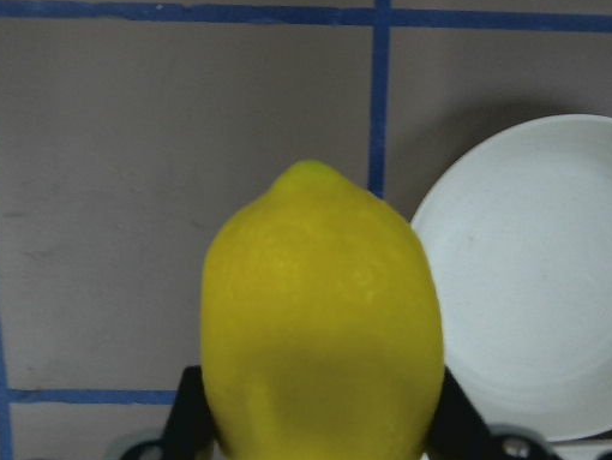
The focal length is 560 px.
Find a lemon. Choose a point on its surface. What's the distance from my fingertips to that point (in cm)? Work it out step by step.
Where the fingertips would meet: pixel (314, 394), depth ≈ 16.0 cm
Lemon: pixel (323, 366), depth ≈ 12.3 cm
Forward = object depth - fingertip depth = 12.3 - 16.0 = -3.7 cm
Right of the fingertips ≈ -0.1 cm
Down from the fingertips ≈ -2.0 cm
Total distance = √(forward² + right² + down²) = √((-3.7)² + (-0.1)² + (-2.0)²) = 4.2 cm
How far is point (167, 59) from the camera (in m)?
0.320
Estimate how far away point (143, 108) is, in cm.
32.5
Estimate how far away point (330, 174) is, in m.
0.146
